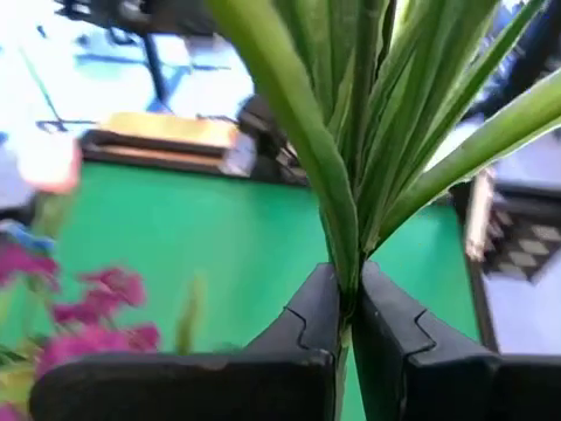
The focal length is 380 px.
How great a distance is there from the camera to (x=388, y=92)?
0.300 ft

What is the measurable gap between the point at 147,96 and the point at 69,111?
0.47 metres

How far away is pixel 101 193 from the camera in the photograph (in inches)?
27.87

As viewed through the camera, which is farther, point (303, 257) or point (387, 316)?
point (303, 257)

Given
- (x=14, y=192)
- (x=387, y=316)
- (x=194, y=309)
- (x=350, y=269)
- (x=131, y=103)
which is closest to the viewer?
(x=387, y=316)

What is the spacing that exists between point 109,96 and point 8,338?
7.684 ft

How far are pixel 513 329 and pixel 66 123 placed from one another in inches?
101.79

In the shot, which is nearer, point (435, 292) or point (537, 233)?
point (435, 292)

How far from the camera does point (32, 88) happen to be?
2.61 meters

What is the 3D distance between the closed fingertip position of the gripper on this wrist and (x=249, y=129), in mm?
547

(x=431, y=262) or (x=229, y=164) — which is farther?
(x=229, y=164)

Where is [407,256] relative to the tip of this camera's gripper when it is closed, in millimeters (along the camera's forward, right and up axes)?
(505, 192, -57)

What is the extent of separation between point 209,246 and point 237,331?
15.8 centimetres

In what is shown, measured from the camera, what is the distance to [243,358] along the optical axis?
0.04 meters

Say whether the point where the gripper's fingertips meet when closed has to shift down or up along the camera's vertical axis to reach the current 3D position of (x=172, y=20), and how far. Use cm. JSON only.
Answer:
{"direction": "up", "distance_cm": 18.9}

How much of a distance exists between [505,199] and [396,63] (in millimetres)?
710

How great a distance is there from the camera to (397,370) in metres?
0.06

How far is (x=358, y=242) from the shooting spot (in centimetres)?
9.7

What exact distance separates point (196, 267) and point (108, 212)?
203 millimetres

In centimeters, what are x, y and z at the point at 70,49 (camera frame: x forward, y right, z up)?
(299.0, -158.1, 121.8)

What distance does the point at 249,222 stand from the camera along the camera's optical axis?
662 millimetres

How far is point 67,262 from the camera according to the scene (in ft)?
1.99

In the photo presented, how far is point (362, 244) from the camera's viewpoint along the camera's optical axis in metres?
0.10

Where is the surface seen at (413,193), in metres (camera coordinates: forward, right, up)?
(0.097, 0.035, 0.004)

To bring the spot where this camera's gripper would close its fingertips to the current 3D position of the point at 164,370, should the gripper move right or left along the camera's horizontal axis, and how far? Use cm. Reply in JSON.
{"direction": "left", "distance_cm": 2.9}

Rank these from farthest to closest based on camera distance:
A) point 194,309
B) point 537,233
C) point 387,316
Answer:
1. point 537,233
2. point 194,309
3. point 387,316

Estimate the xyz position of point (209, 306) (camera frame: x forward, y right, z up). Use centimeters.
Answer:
(55.5, -10.1, -13.9)
